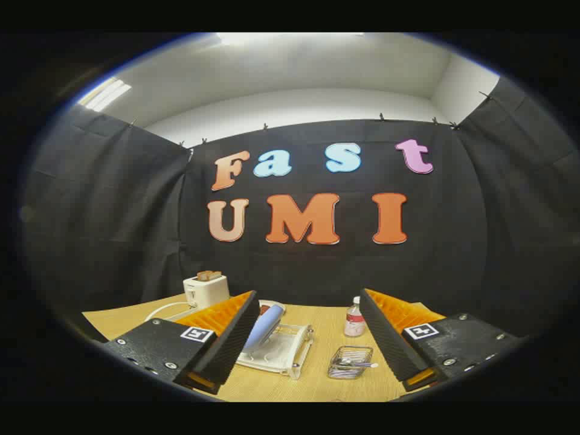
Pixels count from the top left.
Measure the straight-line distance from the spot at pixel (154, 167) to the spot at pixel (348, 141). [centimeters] About 112.0 centimeters.
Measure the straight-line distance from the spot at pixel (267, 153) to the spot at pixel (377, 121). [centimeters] About 61.5 centimeters.
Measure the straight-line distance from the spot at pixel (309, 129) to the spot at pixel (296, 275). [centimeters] About 83.6 centimeters.
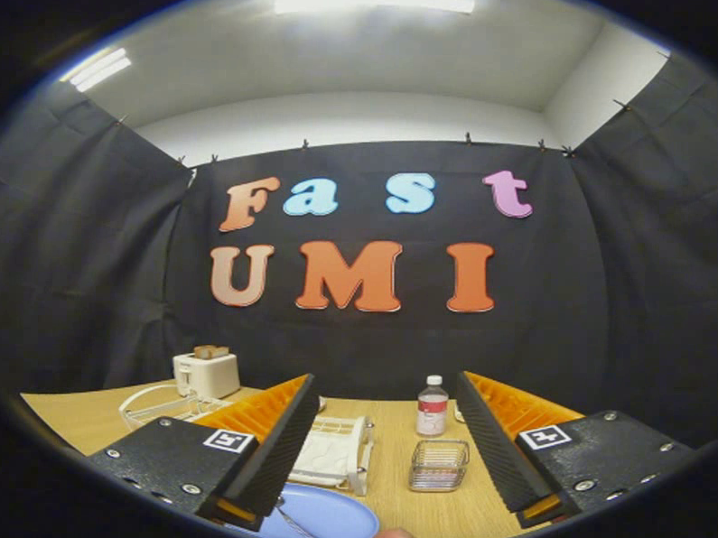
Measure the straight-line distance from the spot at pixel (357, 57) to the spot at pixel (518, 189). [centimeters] About 147.1 centimeters.
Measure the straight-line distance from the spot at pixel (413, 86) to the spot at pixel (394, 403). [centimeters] About 211.3 centimeters.
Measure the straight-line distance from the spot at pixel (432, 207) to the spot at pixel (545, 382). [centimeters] About 76.6 centimeters.
